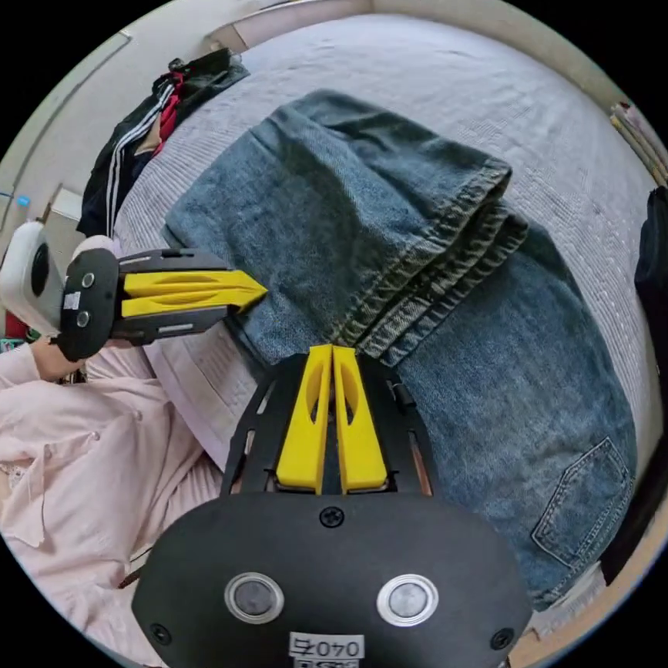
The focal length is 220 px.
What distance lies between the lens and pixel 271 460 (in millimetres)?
60

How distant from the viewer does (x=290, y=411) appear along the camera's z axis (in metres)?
0.078

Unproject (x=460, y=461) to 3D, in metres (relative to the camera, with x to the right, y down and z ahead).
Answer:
(0.099, 0.097, 0.132)

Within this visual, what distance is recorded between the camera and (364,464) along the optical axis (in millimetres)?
60

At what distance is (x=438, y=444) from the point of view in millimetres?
136

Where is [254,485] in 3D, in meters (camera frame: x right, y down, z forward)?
(-0.024, 0.045, 0.052)

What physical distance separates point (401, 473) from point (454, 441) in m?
0.111

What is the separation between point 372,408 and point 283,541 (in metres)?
0.056

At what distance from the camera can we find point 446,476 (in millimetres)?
132

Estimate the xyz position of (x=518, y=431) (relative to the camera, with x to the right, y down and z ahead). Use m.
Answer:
(0.153, 0.077, 0.125)

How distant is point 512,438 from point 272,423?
0.185m

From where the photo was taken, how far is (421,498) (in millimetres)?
43

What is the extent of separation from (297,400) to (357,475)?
0.038 m

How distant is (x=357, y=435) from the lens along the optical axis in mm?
70

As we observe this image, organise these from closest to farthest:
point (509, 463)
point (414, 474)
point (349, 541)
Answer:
1. point (349, 541)
2. point (414, 474)
3. point (509, 463)

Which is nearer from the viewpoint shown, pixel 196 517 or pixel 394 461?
pixel 196 517

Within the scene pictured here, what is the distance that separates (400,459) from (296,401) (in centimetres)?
4.5

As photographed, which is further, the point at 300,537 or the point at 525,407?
the point at 525,407

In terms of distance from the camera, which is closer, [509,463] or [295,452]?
[295,452]

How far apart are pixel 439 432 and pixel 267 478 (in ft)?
0.430

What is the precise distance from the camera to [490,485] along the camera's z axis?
0.407 ft

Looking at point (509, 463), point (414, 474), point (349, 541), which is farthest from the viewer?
point (509, 463)

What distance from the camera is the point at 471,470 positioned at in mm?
129
